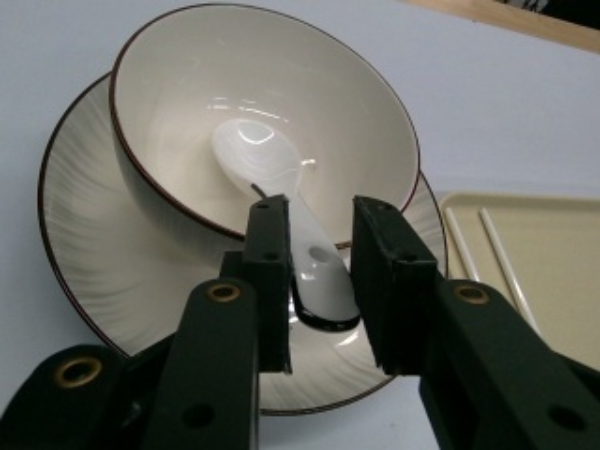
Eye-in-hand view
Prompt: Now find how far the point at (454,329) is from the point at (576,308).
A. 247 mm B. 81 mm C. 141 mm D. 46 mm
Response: A

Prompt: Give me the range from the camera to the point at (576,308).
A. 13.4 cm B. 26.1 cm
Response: B

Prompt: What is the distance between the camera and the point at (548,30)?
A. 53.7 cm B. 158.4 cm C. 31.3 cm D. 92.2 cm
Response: A

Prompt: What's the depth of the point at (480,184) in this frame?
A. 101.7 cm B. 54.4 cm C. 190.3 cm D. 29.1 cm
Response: D

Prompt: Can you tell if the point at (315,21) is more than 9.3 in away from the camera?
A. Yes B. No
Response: A

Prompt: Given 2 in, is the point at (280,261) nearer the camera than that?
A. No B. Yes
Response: A

